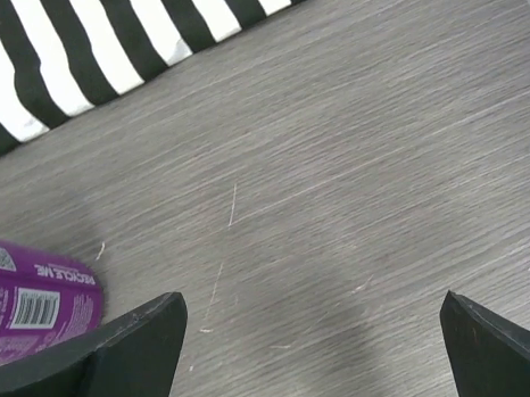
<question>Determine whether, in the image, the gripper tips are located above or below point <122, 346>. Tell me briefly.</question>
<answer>The gripper tips appear above point <122, 346> in the image.</answer>
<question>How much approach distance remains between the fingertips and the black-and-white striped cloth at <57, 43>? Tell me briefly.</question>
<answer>0.227 meters forward.</answer>
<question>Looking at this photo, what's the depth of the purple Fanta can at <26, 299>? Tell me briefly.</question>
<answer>About 0.213 meters from the camera.</answer>
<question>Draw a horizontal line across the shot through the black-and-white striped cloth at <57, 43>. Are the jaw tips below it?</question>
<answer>Yes.</answer>
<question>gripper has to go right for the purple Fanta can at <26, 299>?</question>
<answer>no</answer>
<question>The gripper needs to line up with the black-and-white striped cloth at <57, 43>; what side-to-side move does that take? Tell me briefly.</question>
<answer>Roughly 0.180 meters to the left.</answer>
